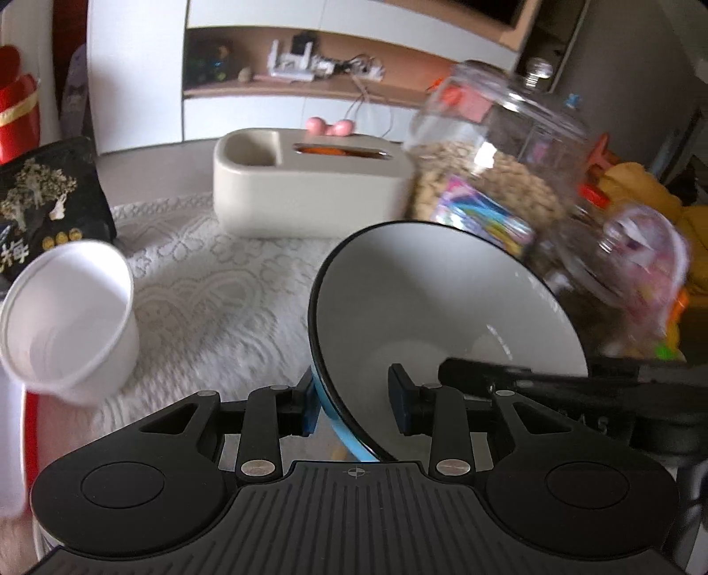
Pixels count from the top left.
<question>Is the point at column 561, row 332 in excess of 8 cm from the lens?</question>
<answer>Yes.</answer>
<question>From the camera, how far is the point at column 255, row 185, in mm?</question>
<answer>326 mm.</answer>
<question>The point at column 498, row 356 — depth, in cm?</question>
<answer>18.0 cm.</answer>
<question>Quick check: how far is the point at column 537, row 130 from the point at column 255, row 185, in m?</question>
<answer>0.346 m.</answer>
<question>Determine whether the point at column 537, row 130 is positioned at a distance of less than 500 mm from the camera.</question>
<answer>Yes.</answer>
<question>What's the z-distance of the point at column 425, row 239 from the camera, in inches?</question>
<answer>7.0 in.</answer>
